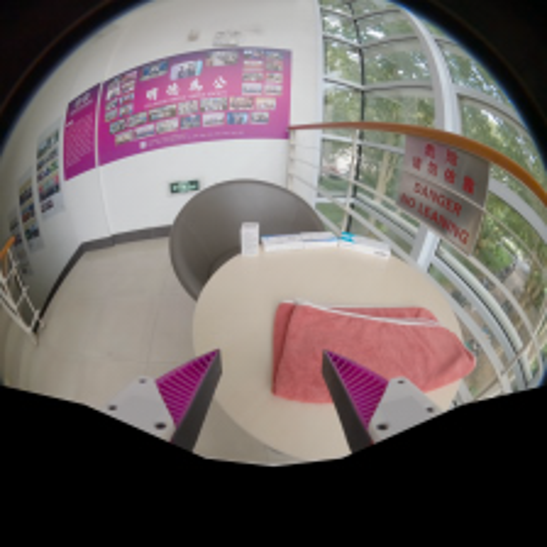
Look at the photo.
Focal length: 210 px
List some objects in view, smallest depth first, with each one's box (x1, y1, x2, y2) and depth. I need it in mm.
1. red towel: [274, 303, 474, 403], 300 mm
2. small white box: [242, 222, 259, 256], 512 mm
3. toothpaste box: [261, 234, 303, 252], 572 mm
4. toothpaste box: [300, 232, 337, 249], 593 mm
5. toothpaste box: [339, 232, 391, 259], 598 mm
6. gray chair: [168, 181, 325, 300], 1034 mm

